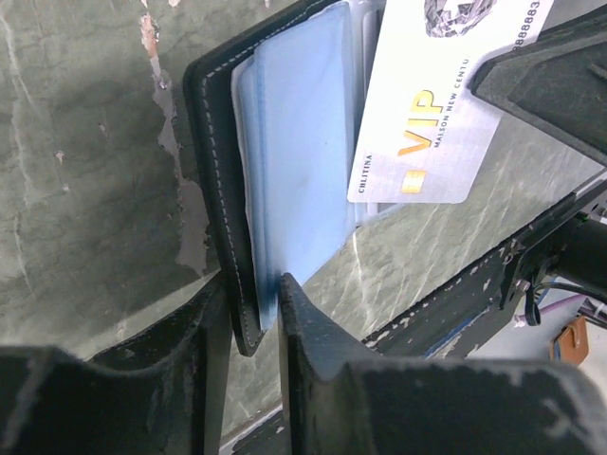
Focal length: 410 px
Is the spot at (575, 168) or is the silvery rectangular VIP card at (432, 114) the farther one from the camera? the spot at (575, 168)
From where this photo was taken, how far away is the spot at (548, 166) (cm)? about 33.8 cm
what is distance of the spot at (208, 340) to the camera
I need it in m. about 0.090 m
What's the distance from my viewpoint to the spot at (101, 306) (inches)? about 5.1 in
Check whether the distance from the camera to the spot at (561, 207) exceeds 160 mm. yes
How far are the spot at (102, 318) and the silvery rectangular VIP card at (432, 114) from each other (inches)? about 5.4 in
